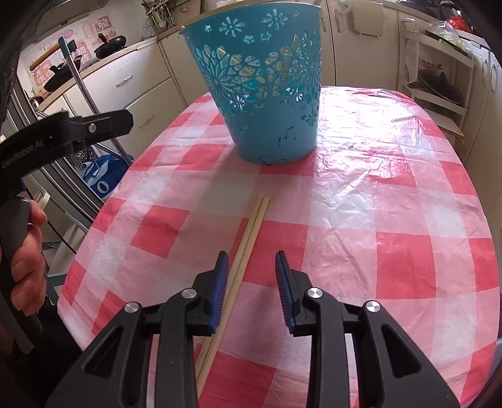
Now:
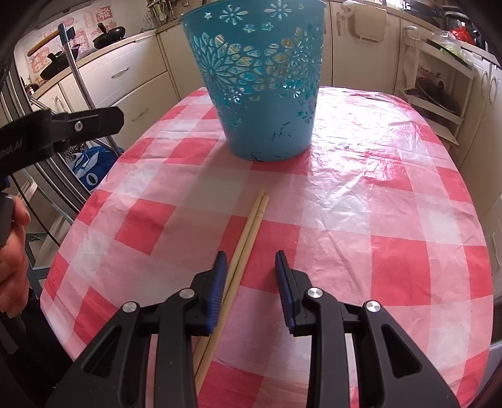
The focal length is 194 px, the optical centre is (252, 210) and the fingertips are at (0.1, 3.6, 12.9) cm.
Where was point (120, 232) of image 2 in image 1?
[136, 237]
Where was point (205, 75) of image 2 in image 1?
[209, 85]
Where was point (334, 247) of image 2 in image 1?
[340, 244]
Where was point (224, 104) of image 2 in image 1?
[230, 111]
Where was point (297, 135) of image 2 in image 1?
[302, 137]
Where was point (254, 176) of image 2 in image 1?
[263, 179]
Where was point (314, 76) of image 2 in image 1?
[314, 80]
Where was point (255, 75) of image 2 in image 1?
[258, 83]
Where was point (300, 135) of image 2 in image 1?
[304, 138]
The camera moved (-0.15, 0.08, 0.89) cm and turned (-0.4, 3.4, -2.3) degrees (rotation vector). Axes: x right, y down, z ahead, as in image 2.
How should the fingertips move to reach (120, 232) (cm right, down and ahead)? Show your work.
In image 1: (136, 237)
Lens distortion: too large to triangulate
Estimated depth: about 16.2 cm
Right of the camera: about -13.4 cm
Down from the camera: about 2.3 cm
From the fingertips = (right, down, depth) - fingertips = (-13.4, 2.3, 16.2) - (0.1, 3.6, 12.9) = (-13.5, -1.3, 3.3) cm
Would closing now pinch that exact spot? no
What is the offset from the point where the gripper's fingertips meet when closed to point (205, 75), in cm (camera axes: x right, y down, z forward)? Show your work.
In image 1: (209, 85)
Lens distortion: too large to triangulate
Estimated depth: about 13.5 cm
Right of the camera: about -4.1 cm
Down from the camera: about -11.7 cm
From the fingertips = (right, down, depth) - fingertips = (-4.1, -11.7, 13.5) - (0.1, 3.6, 12.9) = (-4.2, -15.3, 0.6) cm
Would closing now pinch that exact spot? no
